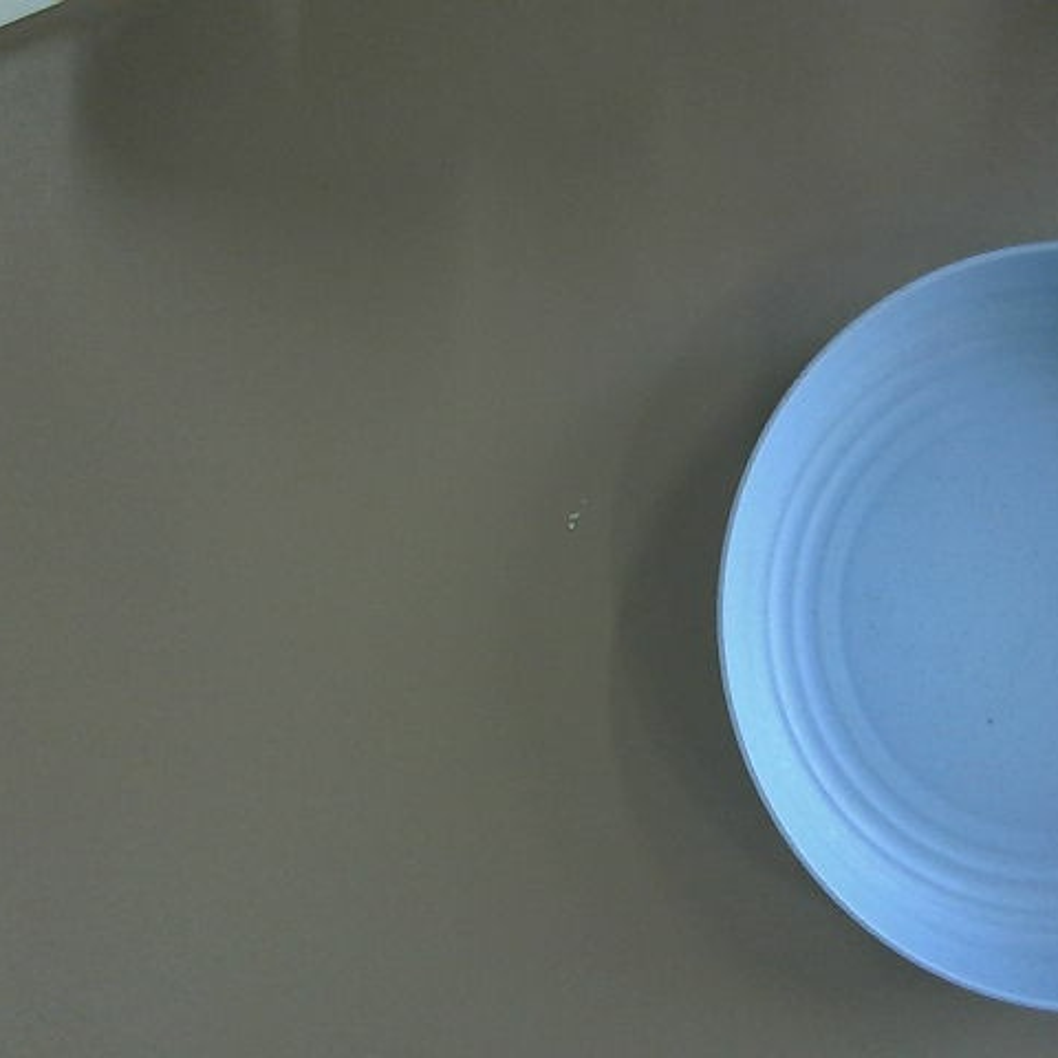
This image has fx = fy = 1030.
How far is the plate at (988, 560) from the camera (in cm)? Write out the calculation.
Actual size ≈ 21.5 cm
Opposite edges: (984, 256), (984, 992)
Size in the image = 992 - 256 = 736 px
Depth = focal length · actual size / size in the image = 1030 · 21.5 / 736 = 30.1 cm
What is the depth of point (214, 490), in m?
0.31
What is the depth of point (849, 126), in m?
0.33
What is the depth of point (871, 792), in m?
0.31
